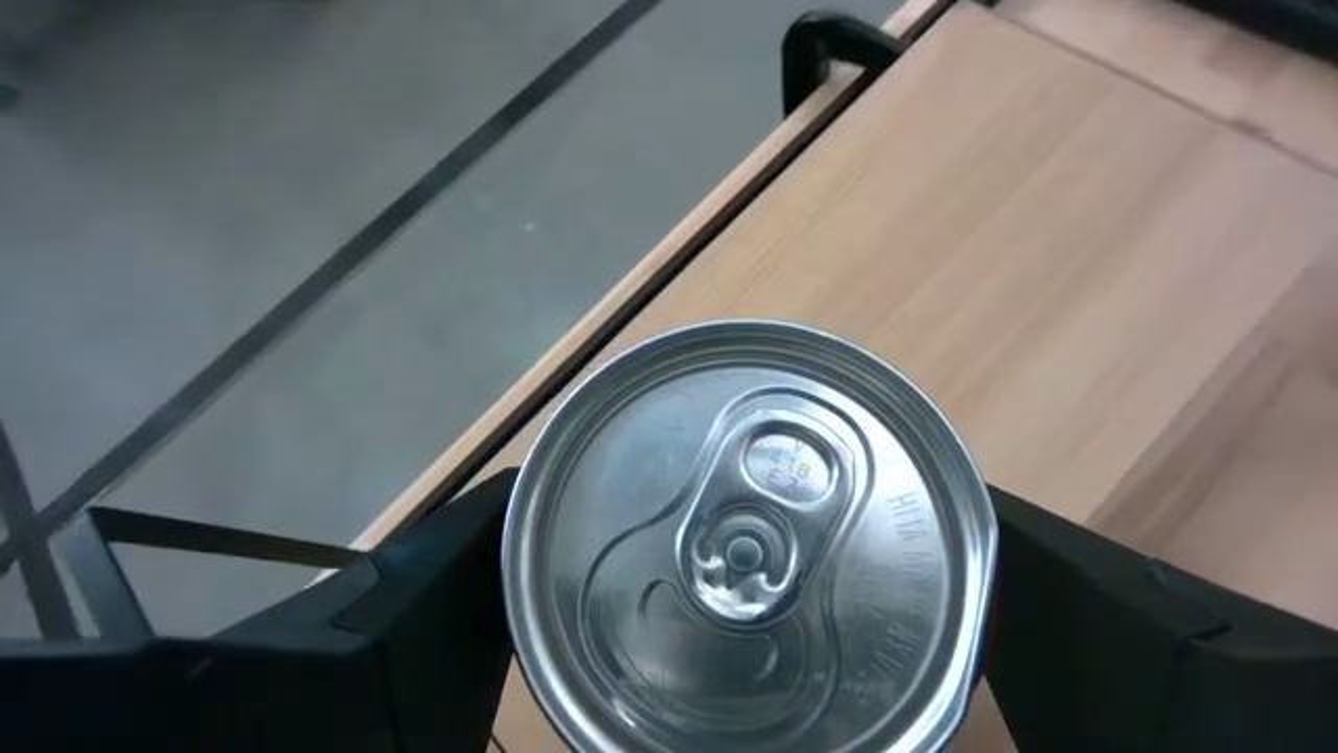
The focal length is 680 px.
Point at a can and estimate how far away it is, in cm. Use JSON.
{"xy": [749, 540], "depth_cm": 7.8}
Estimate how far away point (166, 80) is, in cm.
192.2
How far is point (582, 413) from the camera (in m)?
0.08
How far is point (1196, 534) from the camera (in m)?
0.28
